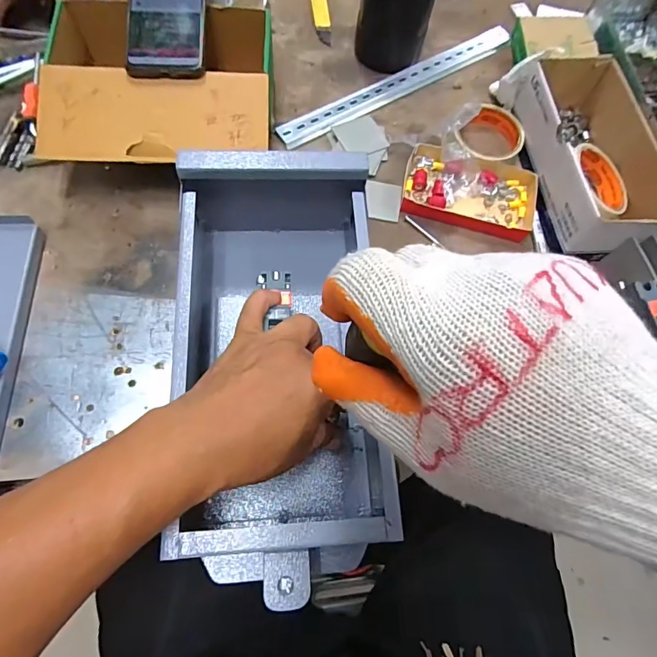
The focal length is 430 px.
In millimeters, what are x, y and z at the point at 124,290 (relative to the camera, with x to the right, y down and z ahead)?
(-207, -38, 432)

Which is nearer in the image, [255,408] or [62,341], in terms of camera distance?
[255,408]

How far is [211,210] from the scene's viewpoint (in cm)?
42.8

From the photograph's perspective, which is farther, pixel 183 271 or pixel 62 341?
pixel 62 341

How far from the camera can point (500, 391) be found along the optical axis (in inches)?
5.31

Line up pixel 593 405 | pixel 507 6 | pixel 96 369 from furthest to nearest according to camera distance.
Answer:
pixel 507 6
pixel 96 369
pixel 593 405

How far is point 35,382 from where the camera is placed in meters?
0.389

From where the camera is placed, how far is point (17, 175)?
474 millimetres

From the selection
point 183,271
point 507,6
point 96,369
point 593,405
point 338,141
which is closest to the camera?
point 593,405

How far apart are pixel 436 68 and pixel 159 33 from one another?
1.154 ft

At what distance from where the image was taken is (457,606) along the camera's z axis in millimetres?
459

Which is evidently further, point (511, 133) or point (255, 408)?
point (511, 133)

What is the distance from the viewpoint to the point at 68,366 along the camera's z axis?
398 mm

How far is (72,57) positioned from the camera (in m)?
0.504

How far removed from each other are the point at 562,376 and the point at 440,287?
0.047m

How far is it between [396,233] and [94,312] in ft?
1.056

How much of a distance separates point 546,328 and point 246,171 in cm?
29.7

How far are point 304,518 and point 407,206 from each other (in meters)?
0.356

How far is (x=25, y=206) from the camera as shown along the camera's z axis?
0.463 meters

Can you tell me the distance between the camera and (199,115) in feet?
1.440

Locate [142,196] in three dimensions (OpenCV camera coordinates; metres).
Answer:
(-0.207, -0.147, 0.476)

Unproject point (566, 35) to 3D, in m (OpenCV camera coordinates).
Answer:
(0.321, -0.396, 0.586)

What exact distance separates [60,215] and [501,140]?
528 millimetres
